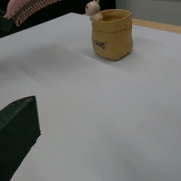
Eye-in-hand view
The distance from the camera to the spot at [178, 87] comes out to 23 centimeters.
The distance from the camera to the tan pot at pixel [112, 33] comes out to 29 centimeters.
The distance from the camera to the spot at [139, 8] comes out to 149 centimeters.
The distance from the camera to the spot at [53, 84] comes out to 30 centimeters.
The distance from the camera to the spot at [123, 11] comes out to 31 centimeters.
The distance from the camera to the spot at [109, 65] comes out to 31 centimeters.
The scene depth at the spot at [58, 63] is 35 centimeters.
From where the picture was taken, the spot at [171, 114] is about 20 centimeters away.
